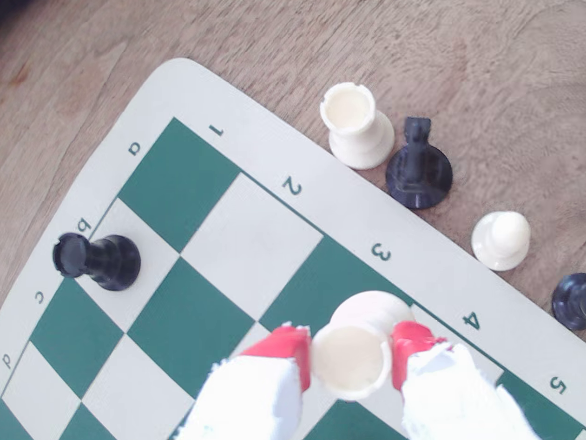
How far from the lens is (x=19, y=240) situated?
0.223m

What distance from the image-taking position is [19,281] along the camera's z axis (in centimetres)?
21.9

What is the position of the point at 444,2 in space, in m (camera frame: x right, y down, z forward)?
(0.054, -0.081, 0.192)

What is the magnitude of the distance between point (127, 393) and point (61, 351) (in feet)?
0.116

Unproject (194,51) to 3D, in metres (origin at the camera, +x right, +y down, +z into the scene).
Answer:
(-0.039, -0.066, 0.214)

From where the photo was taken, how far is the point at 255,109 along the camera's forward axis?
201mm

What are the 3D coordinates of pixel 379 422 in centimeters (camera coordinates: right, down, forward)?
(2.7, 6.5, 17.4)

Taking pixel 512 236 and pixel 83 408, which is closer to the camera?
pixel 512 236

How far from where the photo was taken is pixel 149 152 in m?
0.210

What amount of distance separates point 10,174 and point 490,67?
20.7cm

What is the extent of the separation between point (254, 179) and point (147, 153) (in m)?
0.046

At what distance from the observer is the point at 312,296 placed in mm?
186

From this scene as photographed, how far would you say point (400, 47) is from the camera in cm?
19.3

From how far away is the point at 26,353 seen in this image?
0.213 m

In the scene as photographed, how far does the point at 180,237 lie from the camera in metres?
0.201

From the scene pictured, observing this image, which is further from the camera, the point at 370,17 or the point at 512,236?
the point at 370,17

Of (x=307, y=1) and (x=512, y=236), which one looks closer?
(x=512, y=236)

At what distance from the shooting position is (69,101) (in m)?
0.227

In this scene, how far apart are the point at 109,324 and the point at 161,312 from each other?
0.024 m

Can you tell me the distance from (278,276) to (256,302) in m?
0.012

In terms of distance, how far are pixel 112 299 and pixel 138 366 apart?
0.089 ft
